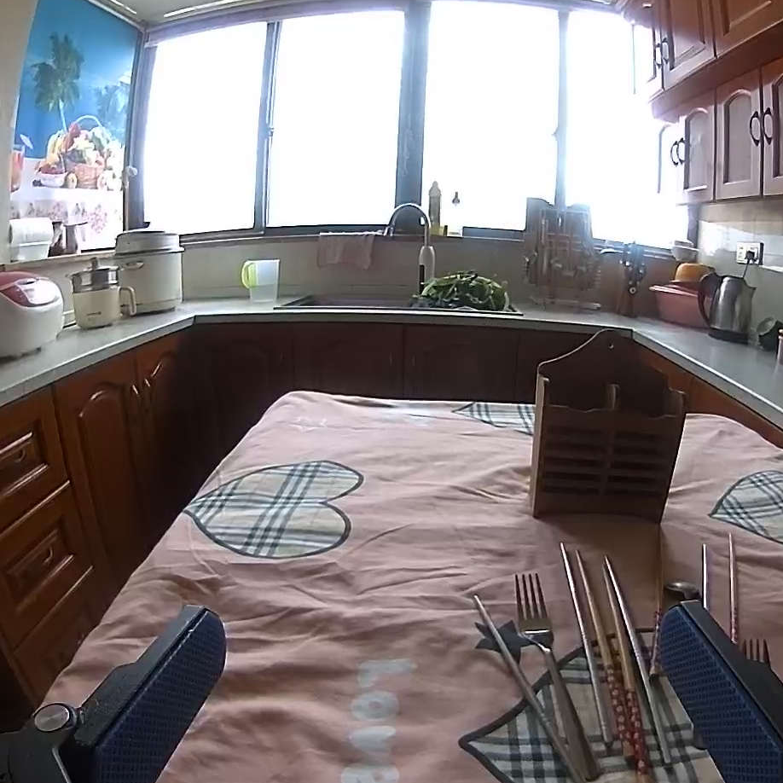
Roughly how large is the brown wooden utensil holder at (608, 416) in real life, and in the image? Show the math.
Actual span ≈ 18.7 cm
Opposite edges: (604, 514), (614, 332)
Span in pixels = √((614 - 604)² + (514 - 332)²) = 182 px
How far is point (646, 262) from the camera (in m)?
1.884
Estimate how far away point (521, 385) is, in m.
1.614
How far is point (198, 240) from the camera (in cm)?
203.5
